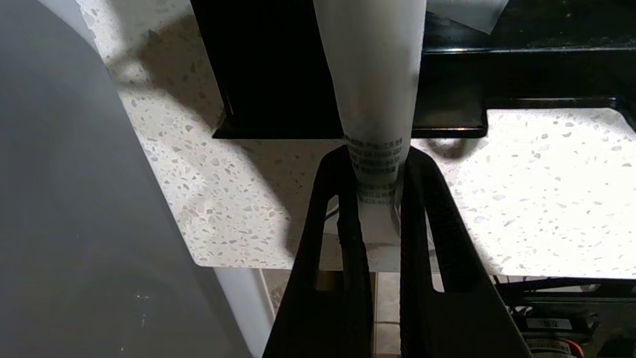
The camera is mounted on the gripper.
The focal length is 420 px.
Which is farther from the spot the photo was taken from, the point at (494, 223) or the point at (581, 347)? -> the point at (581, 347)
Is the point at (510, 106) in excess of 20 cm from the lens? -> no
What is the distance between the camera and the point at (519, 65) in centimetres? -> approximately 14.2 cm
What distance is the point at (137, 91) from the camera at in centimetres? -> approximately 18.9 cm
What's the camera depth reading for the point at (225, 244) in centimetres? -> approximately 25.4 cm
From the camera, how far is the point at (517, 219) in centimetres? -> approximately 21.2 cm
